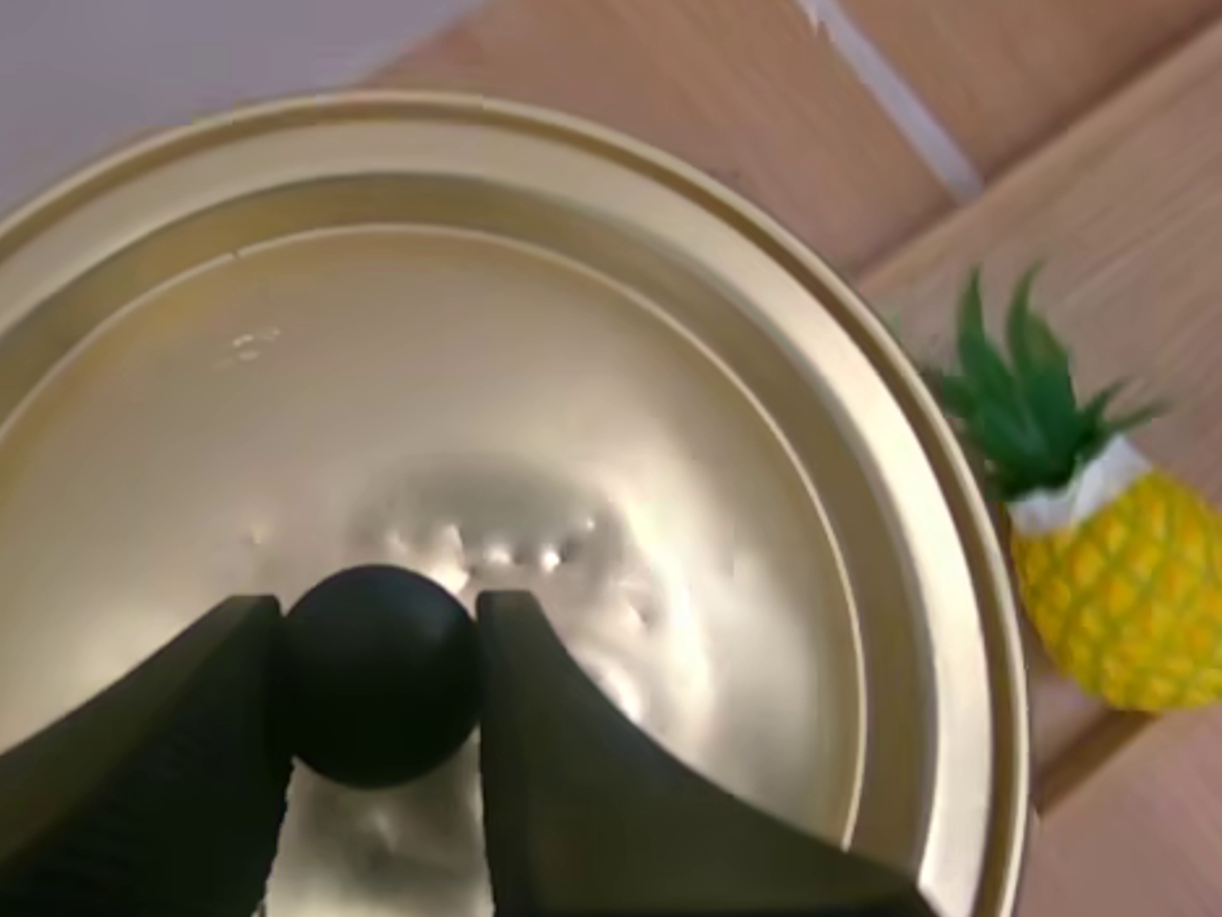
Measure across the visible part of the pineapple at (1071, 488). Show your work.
Real span ≈ 11.4 cm
Edge pixels: (958, 330), (1221, 698)
Apparent span = √((1221 − 958)² + (698 − 330)²) = 452 px
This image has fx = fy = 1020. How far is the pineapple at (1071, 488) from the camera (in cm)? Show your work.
Depth = focal length × real span / apparent span = 1020 × 11.4 / 452 = 25.7 cm
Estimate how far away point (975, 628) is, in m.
0.138
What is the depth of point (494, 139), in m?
0.147
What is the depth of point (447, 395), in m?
0.149
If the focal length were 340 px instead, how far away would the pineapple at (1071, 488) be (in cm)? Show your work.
Depth = focal length × real span / apparent span = 340 × 11.4 / 452 = 8.6 cm
